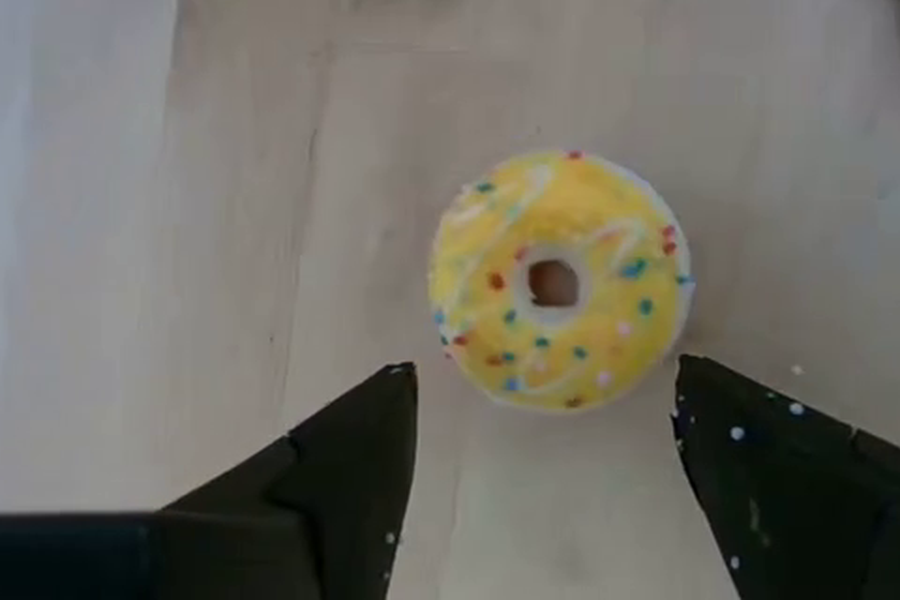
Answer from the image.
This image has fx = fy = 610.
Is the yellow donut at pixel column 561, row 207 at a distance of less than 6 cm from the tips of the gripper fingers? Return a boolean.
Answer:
true
